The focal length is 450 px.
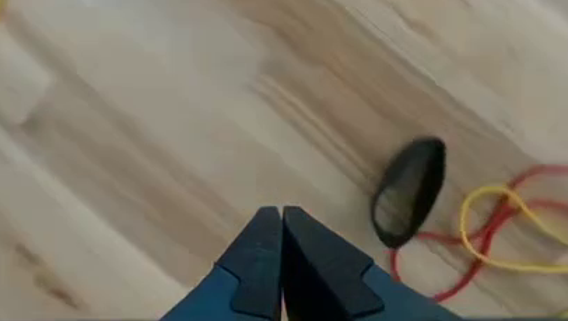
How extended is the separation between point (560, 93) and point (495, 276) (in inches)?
3.63

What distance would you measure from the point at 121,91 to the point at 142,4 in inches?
1.85

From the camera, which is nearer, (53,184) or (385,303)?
(385,303)

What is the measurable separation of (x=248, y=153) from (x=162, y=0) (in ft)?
0.30

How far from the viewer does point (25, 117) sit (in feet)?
0.79

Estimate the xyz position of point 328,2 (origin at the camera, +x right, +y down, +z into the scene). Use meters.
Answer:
(0.021, -0.078, 0.225)

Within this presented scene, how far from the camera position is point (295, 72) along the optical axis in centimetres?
22.9

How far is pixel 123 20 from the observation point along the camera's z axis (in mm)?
232

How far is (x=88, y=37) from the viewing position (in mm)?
234

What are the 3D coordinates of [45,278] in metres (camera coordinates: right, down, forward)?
(-0.136, 0.067, 0.248)

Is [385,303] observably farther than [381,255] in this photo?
No

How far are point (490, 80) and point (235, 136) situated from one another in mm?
126

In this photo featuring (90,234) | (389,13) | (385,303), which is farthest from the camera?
(90,234)

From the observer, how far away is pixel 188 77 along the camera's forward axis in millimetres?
232

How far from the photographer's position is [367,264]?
0.08m

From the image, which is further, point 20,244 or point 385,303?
point 20,244

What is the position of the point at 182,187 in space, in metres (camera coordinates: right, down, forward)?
(-0.054, 0.014, 0.238)

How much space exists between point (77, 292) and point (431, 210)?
0.20 meters

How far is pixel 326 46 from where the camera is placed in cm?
22.7

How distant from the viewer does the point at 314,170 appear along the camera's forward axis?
9.16 inches

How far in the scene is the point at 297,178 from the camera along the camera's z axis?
23.4cm

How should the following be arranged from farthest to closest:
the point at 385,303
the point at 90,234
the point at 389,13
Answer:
the point at 90,234, the point at 389,13, the point at 385,303
